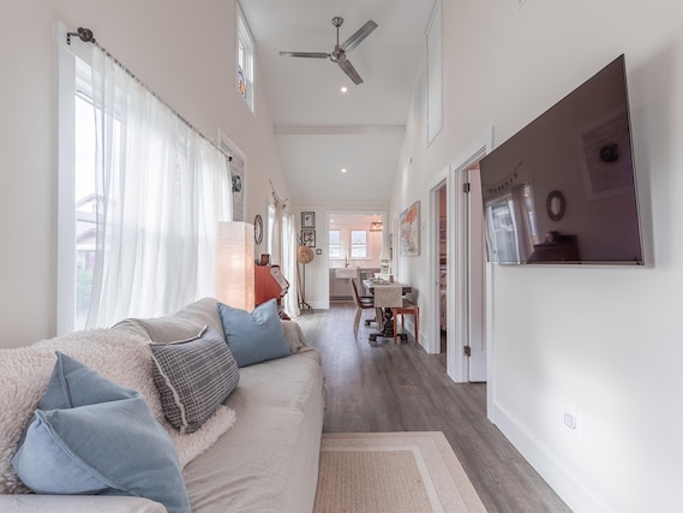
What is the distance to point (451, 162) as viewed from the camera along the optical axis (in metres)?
2.99

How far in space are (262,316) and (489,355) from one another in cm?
160

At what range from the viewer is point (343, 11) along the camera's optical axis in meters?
3.68

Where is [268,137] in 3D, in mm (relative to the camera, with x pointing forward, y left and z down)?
(5432, 1188, -1958)

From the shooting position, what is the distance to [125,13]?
1.81 m

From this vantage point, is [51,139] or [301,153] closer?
[51,139]

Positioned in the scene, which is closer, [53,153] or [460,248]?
[53,153]

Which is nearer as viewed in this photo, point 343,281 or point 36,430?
point 36,430

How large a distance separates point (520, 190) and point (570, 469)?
1.35 metres

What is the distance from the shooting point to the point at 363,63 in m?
4.58

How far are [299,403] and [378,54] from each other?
4.51m

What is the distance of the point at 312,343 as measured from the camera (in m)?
4.48

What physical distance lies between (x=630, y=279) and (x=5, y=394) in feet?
6.30

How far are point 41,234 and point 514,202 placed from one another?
2.19 m

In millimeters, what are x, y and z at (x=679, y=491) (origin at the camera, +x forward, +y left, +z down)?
(987, -1081, 750)

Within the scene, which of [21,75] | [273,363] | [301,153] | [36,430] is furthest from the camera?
[301,153]

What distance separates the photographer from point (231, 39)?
3458mm

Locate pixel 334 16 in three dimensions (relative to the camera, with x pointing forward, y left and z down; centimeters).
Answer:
(376, 7, -276)

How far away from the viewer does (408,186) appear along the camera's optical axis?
5365 millimetres

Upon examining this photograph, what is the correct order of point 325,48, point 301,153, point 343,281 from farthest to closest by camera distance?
1. point 343,281
2. point 301,153
3. point 325,48

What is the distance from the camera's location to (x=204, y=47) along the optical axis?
9.26 feet

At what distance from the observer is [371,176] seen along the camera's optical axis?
7.05m

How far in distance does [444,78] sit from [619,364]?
2.98 meters
